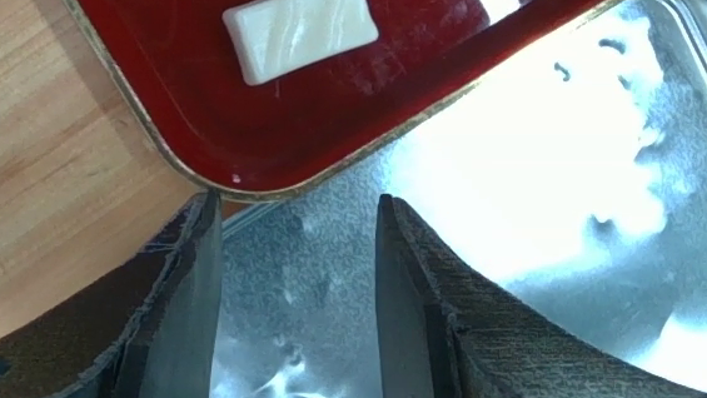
Q: the depth at pixel x=442, y=81? In centimetres, please. Format: JSON
A: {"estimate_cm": 21.5}
Q: From pixel x=344, y=269, how far is pixel x=139, y=114? In centimetres, please. Format: JSON
A: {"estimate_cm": 7.4}
Q: Find the depth of pixel x=148, y=177. In centimetres, please. Format: JSON
A: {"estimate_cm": 21.5}
Q: what depth is pixel x=484, y=95 at
In centimetres, please. Format: JSON
A: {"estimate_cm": 22.8}
Q: how far away is pixel x=344, y=269 from the camera in this shot
In centimetres, please. Format: JSON
A: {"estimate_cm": 23.1}
Q: From pixel x=484, y=95, how far is pixel x=148, y=177? In centimetres, please. Format: JSON
A: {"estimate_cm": 9.5}
